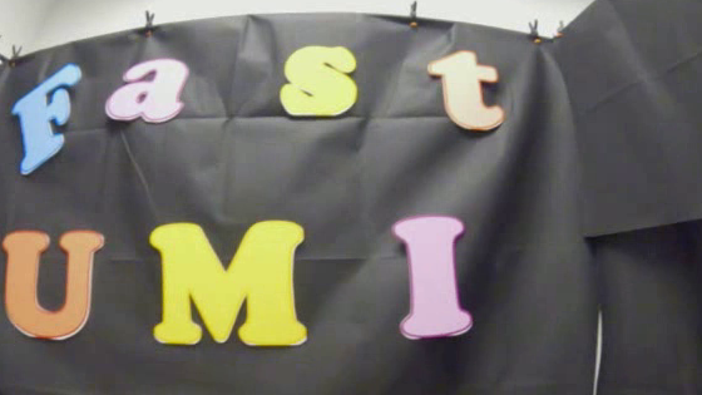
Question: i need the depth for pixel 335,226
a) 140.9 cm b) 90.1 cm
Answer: b) 90.1 cm

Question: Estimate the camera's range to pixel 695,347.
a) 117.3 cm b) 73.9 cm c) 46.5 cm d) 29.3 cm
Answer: c) 46.5 cm

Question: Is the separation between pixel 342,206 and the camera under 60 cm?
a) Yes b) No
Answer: b) No

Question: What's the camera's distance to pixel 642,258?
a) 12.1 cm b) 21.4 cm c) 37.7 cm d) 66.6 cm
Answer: d) 66.6 cm

